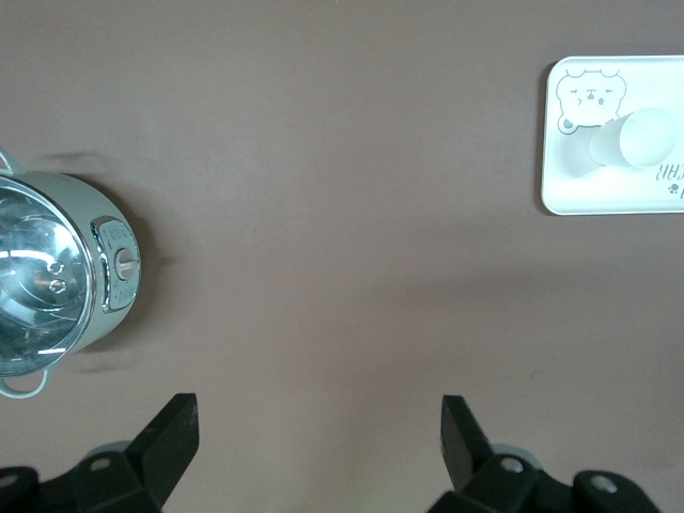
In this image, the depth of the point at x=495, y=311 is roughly 64.1 cm.
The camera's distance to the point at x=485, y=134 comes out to 59.8 cm.
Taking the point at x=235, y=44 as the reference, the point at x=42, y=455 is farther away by 8.5 cm.
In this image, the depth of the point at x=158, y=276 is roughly 61.5 cm.
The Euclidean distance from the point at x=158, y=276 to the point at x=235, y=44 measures 34.9 cm.
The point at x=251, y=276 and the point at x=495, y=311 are 37.7 cm apart.
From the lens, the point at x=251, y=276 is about 61.9 cm away.
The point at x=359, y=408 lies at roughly 65.8 cm from the camera.
